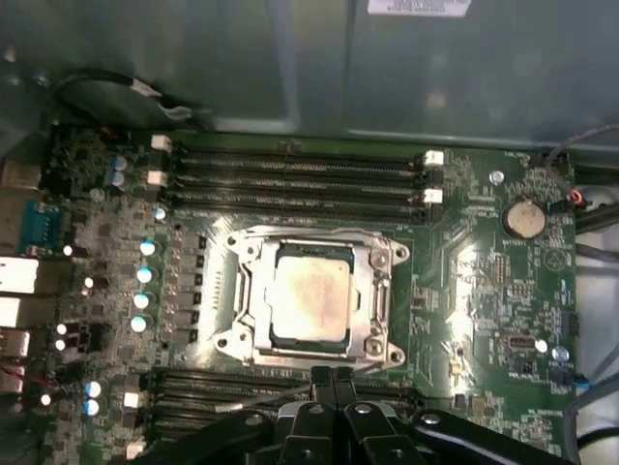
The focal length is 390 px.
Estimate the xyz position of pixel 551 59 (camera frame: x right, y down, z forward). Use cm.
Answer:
(8.8, -6.4, 13.6)

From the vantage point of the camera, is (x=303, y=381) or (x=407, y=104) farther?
(x=303, y=381)

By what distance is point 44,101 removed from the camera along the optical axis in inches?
7.21

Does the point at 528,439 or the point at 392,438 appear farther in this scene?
the point at 528,439

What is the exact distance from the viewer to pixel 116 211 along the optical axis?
0.720ft

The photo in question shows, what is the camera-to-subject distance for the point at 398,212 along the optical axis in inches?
8.28

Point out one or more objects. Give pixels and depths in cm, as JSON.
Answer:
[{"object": "pale silver square cpu", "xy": [310, 293], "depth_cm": 20.3}, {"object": "thin silver cpu cover", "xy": [312, 240], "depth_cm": 20.9}]

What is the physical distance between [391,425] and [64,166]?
223 millimetres

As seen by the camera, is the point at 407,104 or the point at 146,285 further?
the point at 146,285

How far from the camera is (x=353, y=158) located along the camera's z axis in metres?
0.215

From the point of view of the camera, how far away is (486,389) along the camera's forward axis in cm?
20.2

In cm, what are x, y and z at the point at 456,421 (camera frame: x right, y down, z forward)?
(4.2, 5.2, 10.6)

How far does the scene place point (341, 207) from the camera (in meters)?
0.214

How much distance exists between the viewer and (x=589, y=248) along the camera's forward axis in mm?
220

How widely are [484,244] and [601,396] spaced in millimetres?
86

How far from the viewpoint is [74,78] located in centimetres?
16.7

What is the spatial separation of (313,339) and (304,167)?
0.311 ft

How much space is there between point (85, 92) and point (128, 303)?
111mm
